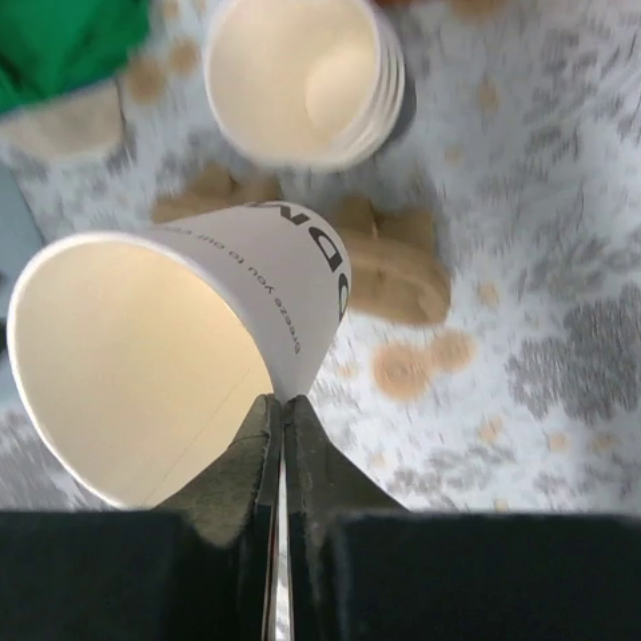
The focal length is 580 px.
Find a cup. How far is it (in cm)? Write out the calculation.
Pixel: (174, 319)
Edges: (35, 427), (315, 213)
Size in pixels = √((315 - 35)² + (427 - 213)²) = 352 px
True size ≈ 11.6 cm
Distance from the camera = focal length × true size / size in pixels = 580 × 11.6 / 352 = 19.1 cm
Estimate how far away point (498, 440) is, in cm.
42.8
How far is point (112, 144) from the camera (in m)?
0.49
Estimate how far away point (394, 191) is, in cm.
41.8
